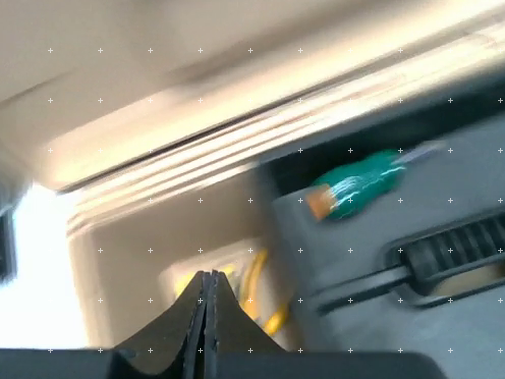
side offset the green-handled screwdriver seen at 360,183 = 9.7 cm right.
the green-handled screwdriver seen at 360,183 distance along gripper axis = 12.1 cm.
